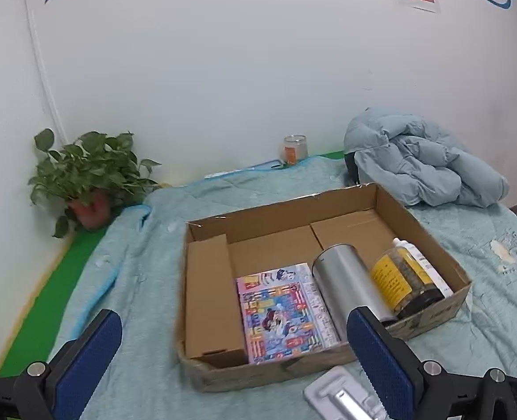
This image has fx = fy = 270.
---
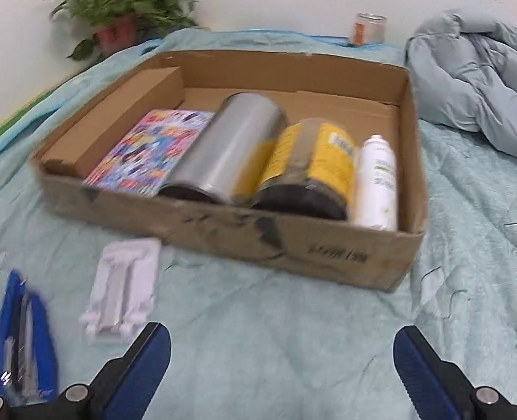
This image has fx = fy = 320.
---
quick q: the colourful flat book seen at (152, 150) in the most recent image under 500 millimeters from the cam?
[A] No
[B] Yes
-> B
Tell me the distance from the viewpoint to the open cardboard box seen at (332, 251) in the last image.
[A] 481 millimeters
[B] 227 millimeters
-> B
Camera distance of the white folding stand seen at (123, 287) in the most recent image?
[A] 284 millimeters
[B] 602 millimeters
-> A
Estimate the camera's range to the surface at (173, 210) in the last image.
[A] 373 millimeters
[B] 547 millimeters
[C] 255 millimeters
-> C
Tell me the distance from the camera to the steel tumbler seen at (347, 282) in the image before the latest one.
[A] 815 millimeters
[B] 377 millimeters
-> B
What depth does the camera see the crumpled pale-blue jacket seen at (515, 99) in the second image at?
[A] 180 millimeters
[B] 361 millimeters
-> B
